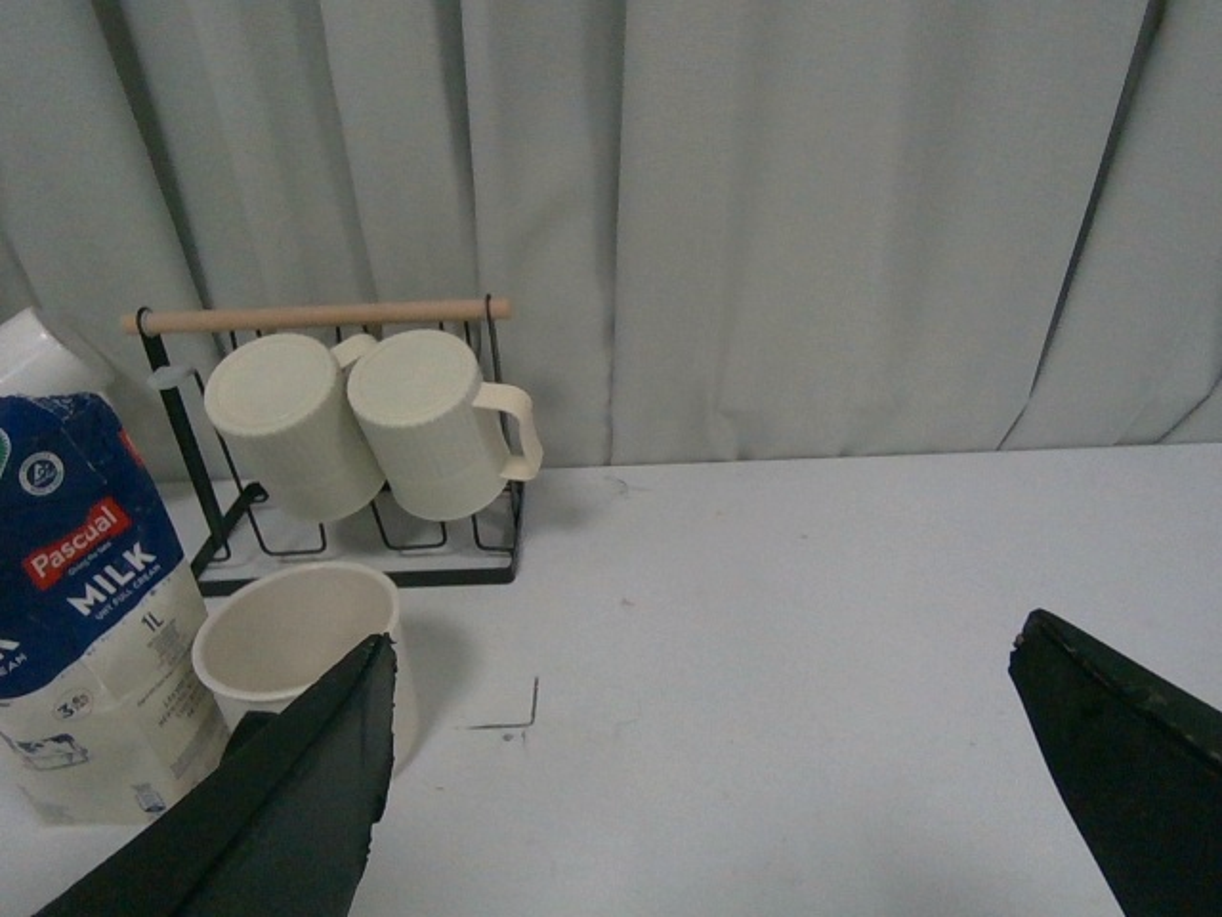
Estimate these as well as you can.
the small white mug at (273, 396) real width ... 6.8 cm
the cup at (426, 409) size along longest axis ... 11.7 cm
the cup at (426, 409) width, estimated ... 8.1 cm
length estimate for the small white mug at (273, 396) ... 11.7 cm
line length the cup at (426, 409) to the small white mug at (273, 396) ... 8.7 cm
